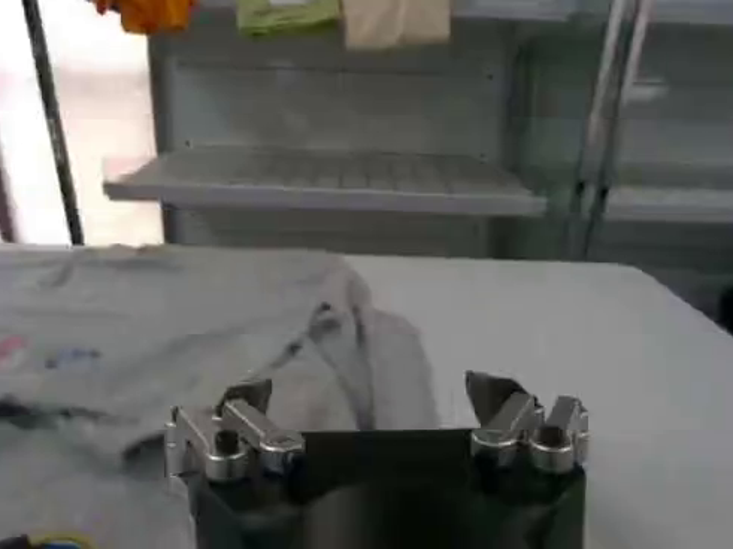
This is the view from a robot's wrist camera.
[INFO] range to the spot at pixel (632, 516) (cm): 21
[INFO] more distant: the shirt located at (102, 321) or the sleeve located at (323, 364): shirt
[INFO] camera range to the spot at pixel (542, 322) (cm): 38
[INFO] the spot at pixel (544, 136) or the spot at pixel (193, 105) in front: spot at pixel (544, 136)
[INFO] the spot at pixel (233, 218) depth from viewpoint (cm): 139
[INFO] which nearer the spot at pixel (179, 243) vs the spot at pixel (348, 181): spot at pixel (348, 181)
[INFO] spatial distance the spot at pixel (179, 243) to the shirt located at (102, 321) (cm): 112
